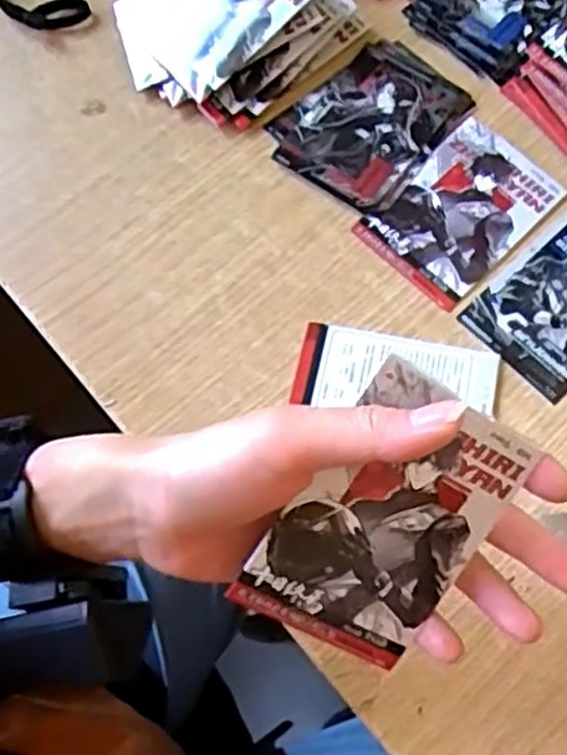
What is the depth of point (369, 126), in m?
0.475
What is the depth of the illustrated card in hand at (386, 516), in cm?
29.0
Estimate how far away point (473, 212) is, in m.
0.450
